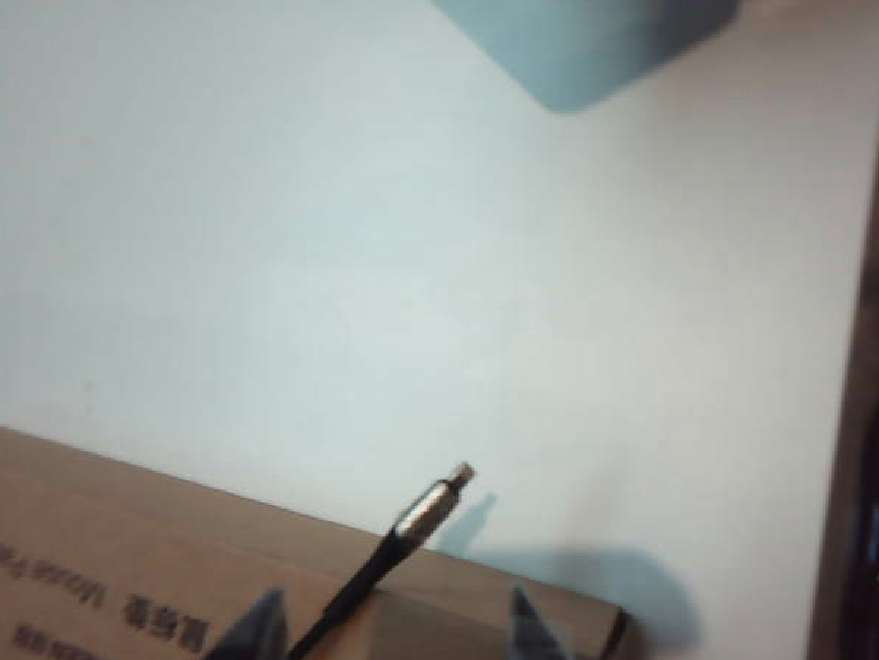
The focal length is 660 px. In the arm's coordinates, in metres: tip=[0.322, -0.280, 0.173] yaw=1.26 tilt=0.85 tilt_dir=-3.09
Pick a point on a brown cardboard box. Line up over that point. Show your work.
Brown cardboard box: pixel (120, 568)
Spot straight below the gripper: (586, 570)
Error right in the picture ≈ -0.121 m
Error up in the picture ≈ -0.001 m
Picture right, in the arm's axes = (cos(yaw), sin(yaw)) = (cos(1.26), sin(1.26)) = (0.306, 0.952)
Picture up, in the arm's axes = (-sin(yaw), cos(yaw)) = (-0.952, 0.306)
Move = error right * picture right + error up * picture up = -0.121 * (0.306, 0.952) + (-0.001) * (-0.952, 0.306) = (-0.036, -0.115) m
Goal = tip + move = (0.322, -0.280) + (-0.036, -0.115) = (0.286, -0.395) m
Distance to move = sqrt((-0.036)^2 + (-0.115)^2) = 0.121 m
Lined up before the move (within 0.02 m)? 0.121 >= 0.02, so no
